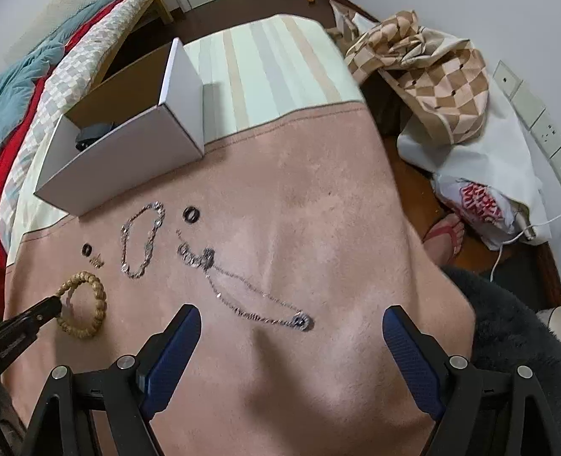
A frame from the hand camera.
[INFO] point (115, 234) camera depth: 8.2 inches
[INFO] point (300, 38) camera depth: 9.7 inches
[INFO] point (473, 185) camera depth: 16.7 inches
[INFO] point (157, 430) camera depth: 5.5 inches
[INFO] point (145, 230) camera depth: 7.9 inches
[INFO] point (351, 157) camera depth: 7.2 inches
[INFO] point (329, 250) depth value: 6.4 inches
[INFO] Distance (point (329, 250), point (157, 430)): 7.6 inches
